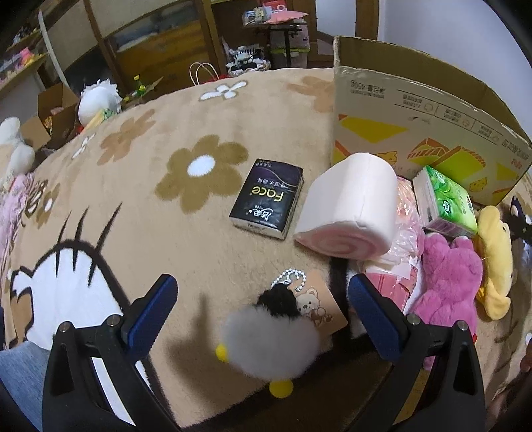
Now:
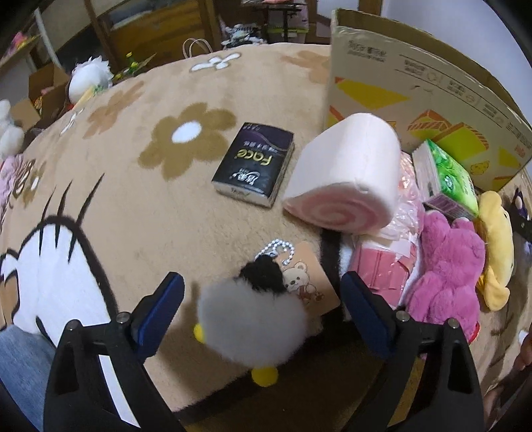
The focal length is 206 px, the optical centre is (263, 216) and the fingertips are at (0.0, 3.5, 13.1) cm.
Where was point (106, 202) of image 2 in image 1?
[126, 231]
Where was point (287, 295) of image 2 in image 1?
[301, 318]
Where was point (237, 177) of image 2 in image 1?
[253, 213]
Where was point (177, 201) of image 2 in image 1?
[196, 234]
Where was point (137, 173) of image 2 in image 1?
[156, 204]
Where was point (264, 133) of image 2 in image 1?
[276, 170]
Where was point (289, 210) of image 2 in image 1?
[301, 242]
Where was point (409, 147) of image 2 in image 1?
[409, 174]
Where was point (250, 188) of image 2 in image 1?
[265, 223]
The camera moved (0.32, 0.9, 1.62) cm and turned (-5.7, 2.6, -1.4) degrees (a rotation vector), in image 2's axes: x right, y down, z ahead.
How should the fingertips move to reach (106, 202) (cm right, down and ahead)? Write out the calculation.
Same point in image 1: (126, 231)
Lens distortion: too large to triangulate
Estimated depth ≈ 17.1 cm
Right of the camera ≈ -16.6 cm
Down from the camera ≈ -1.5 cm
Offset = (right, down, depth) − fingertips = (-16.6, -1.5, 17.1) − (0.0, 3.5, 13.1) = (-16.6, -5.0, 4.0) cm
Would the fingertips close on that exact spot? no
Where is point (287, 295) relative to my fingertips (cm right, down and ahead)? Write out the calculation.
Same point in image 1: (301, 318)
Lens distortion: too large to triangulate
Estimated depth ≈ 10.1 cm
Right of the camera ≈ 1.3 cm
Down from the camera ≈ 4.1 cm
Offset = (right, down, depth) − fingertips = (1.3, 4.1, 10.1) − (0.0, 3.5, 13.1) = (1.3, 0.6, -3.0) cm
Would the fingertips close on that exact spot? maybe
